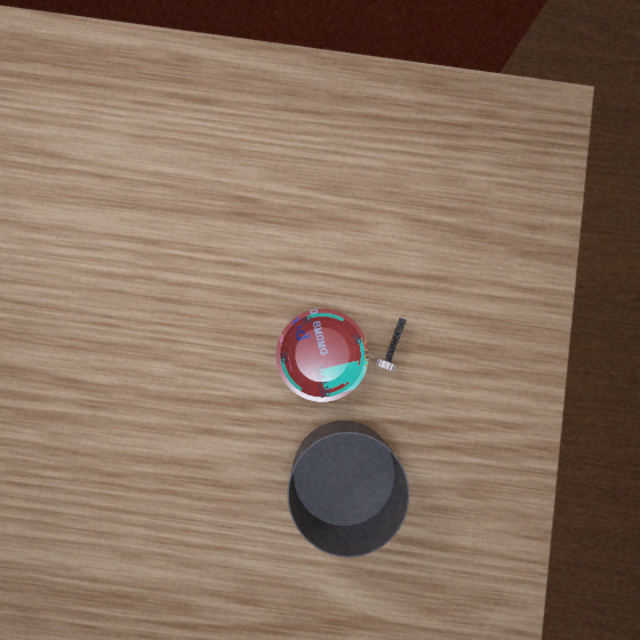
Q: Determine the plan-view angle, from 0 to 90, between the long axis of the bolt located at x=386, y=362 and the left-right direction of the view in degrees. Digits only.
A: 69
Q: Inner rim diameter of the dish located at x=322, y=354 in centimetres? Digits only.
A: 7
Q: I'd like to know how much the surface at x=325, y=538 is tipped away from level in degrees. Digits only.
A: 90
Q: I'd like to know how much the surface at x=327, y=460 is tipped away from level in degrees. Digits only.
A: 0
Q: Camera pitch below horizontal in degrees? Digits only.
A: 86
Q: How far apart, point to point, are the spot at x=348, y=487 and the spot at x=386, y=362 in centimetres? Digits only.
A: 12
